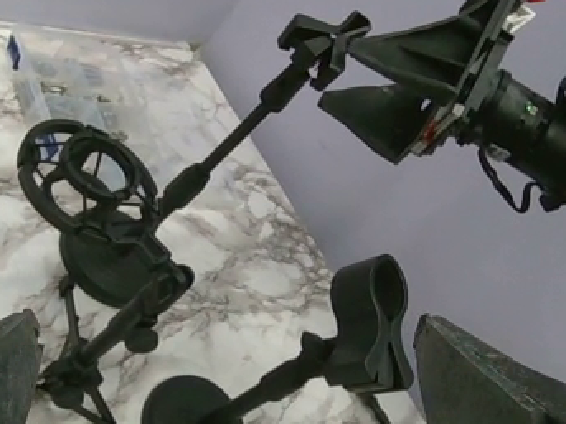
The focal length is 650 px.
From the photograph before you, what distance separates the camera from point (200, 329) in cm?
66.5

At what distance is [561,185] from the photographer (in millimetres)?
493

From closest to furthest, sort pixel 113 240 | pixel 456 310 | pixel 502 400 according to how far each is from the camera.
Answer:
1. pixel 502 400
2. pixel 113 240
3. pixel 456 310

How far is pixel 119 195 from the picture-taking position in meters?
0.393

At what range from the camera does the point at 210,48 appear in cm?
102.6

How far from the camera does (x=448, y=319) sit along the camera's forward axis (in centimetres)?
86.8

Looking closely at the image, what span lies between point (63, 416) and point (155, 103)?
1.498 feet

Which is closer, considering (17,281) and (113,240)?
(113,240)

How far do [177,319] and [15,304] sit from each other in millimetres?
171

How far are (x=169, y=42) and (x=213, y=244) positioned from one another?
35.6 centimetres

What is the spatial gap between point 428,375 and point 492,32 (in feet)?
1.226

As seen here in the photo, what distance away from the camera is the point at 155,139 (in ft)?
2.607

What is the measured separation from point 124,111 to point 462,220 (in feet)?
1.465

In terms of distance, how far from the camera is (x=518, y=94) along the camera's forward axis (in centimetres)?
48.7

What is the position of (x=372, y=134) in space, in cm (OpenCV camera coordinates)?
(7.2, -6.2, 53.4)

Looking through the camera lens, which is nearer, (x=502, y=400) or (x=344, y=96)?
(x=502, y=400)

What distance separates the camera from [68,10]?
781 mm

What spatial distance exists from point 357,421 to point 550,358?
258 mm

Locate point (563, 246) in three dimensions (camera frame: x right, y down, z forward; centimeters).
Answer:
(33.4, 4.2, 78.2)

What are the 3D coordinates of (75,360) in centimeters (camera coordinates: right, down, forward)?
(-15.0, 10.7, 45.5)

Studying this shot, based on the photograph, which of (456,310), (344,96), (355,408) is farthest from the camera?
(456,310)

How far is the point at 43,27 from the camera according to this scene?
2.522ft

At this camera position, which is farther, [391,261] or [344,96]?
[344,96]
